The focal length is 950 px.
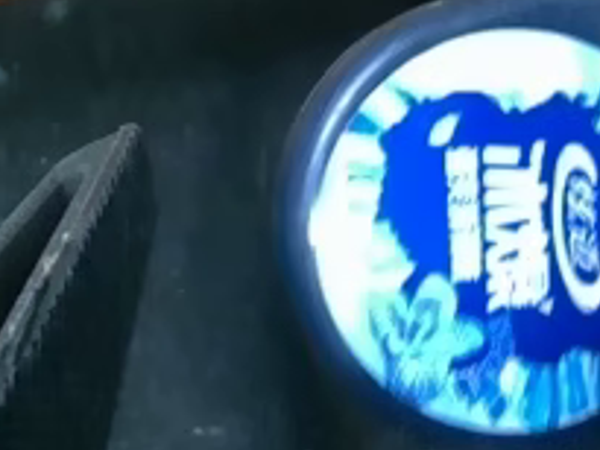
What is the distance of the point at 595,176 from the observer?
9.1cm

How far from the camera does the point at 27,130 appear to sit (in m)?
0.176

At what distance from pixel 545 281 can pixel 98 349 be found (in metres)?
0.048

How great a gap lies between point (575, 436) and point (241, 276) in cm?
8.8

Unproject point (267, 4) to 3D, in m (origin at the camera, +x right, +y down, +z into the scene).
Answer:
(-0.005, -0.040, 0.174)

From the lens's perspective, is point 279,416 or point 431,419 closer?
point 431,419

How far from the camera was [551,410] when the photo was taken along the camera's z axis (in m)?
0.093

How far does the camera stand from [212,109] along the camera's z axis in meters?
0.174

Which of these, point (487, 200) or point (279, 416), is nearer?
point (487, 200)

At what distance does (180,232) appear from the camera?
0.175 m

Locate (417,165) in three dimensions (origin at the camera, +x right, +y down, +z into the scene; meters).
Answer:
(0.012, -0.006, 0.092)

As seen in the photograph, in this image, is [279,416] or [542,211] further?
[279,416]

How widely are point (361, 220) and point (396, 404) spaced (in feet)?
0.062

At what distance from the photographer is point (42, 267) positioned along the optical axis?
0.322ft

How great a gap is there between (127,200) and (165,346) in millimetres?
64

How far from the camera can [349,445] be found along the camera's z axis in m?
0.173

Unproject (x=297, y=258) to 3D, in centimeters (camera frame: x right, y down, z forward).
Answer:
(0.0, 0.3, 9.5)

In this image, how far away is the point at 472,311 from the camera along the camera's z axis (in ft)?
0.303

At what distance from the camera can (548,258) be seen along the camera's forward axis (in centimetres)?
9.2

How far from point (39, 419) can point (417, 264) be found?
0.124 ft
